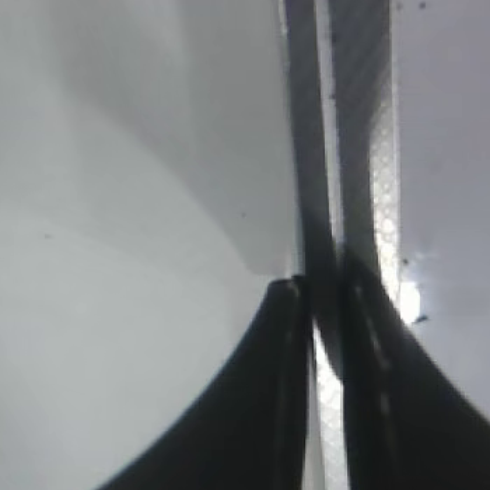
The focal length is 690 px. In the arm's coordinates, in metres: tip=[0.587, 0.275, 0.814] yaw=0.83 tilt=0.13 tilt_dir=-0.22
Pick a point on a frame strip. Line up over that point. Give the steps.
Frame strip: pixel (335, 48)
Going straight down, the gripper lands at: (320, 271)
Error right in the image ≈ 0.001 m
Error up in the image ≈ 0.049 m
Image right, in the arm's axes = (cos(yaw), sin(yaw)) = (cos(0.83), sin(0.83)) = (0.675, 0.738)
Image up, in the arm's axes = (-sin(yaw), cos(yaw)) = (-0.738, 0.675)
Move = error right * image right + error up * image up = 0.001 * (0.675, 0.738) + 0.049 * (-0.738, 0.675) = (-0.035, 0.034) m
New position = tip + move = (0.587, 0.275) + (-0.035, 0.034) = (0.552, 0.309) m
Length of the move = sqrt((-0.035)^2 + 0.034^2) = 0.049 m
Lined up already (within 0.02 m)? 0.049 >= 0.02, so no
